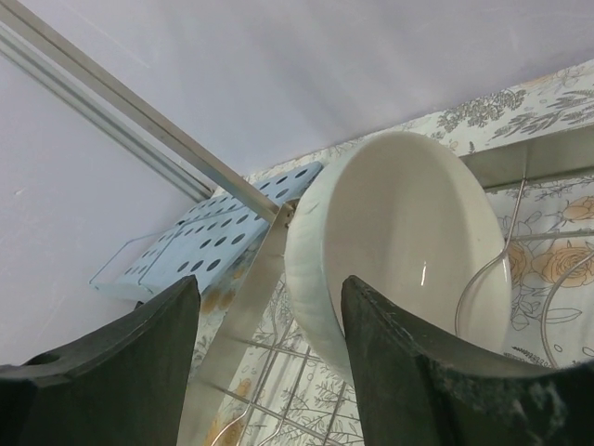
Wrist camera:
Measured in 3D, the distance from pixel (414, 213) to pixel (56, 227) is 0.67 m.
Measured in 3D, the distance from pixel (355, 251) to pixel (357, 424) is 0.14 m.
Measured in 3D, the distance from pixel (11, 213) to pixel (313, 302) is 0.68 m.
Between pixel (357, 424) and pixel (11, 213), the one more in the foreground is pixel (357, 424).
